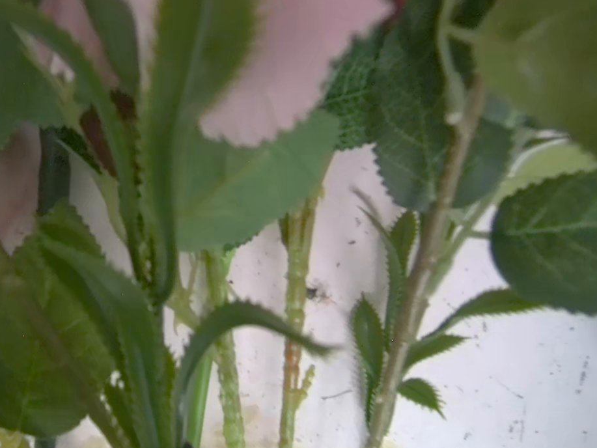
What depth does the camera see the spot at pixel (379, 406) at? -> 18.1 centimetres.
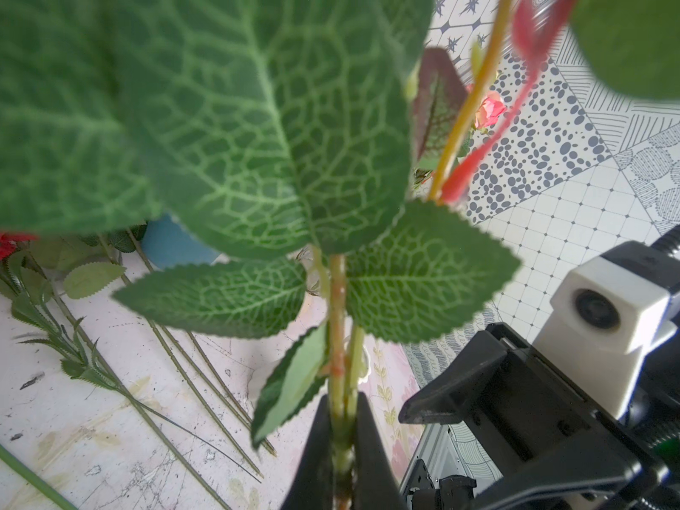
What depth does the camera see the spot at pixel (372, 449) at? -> 7.1 centimetres.
